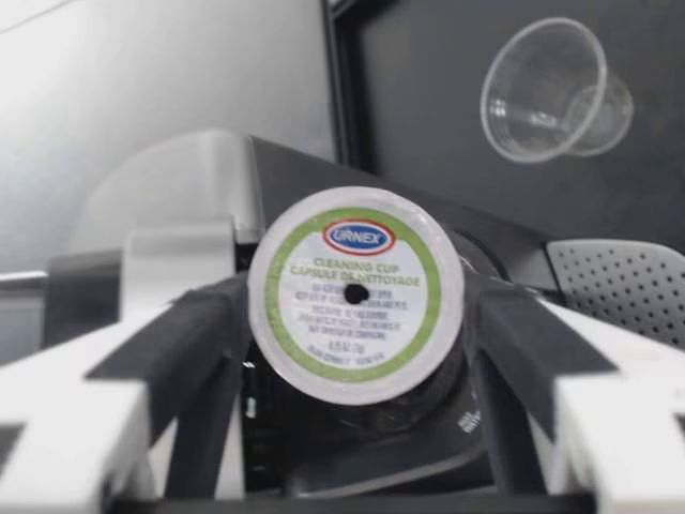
> Distance from the point at x=595, y=252 to the point at x=668, y=55 (cm)? Round it. Digits only.
14
> What distance separates the point at x=386, y=337 from the camera (cm)? Round it. Digits only.
12
> Between the point at x=232, y=61 and the point at x=595, y=252, which is at greater depth?
point at x=232, y=61
> Is the point at x=359, y=248 nearer to the camera than the point at x=379, y=30, or the other way round?
point at x=359, y=248
